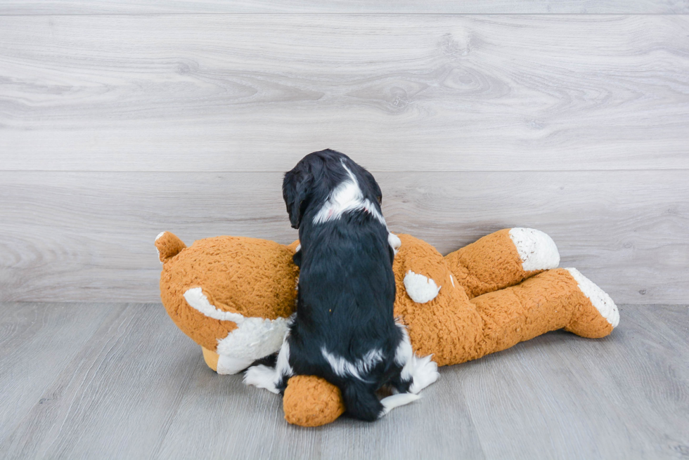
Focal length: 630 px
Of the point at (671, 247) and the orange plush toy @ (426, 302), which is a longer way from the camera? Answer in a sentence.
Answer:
I'd go with the point at (671, 247).
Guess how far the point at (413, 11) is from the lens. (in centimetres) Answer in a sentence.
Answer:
That's 79.0 cm.
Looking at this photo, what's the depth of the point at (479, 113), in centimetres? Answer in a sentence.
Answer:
Its depth is about 81.6 cm.
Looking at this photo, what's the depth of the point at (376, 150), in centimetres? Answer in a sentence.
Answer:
I'd say 82.5 cm.
